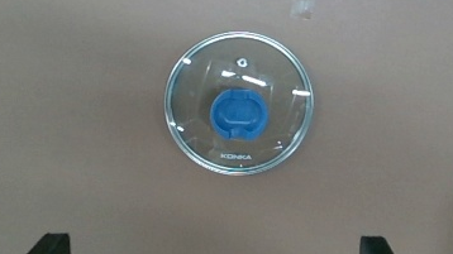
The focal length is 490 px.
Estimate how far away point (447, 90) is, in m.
0.582
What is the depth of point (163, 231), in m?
0.599
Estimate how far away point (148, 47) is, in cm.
56.2
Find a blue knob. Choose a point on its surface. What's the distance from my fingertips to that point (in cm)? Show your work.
Where the fingertips would meet: at (217, 245), depth ≈ 16.4 cm
Blue knob: at (239, 114), depth ≈ 52.9 cm
Ahead = object depth − fingertip depth = 52.9 − 16.4 = 36.5 cm
Right of the fingertips ≈ 0.1 cm
Down from the fingertips ≈ -0.4 cm
Total distance = √(ahead² + right² + down²) = √(36.5² + 0.1² + (-0.4)²) = 36.5 cm
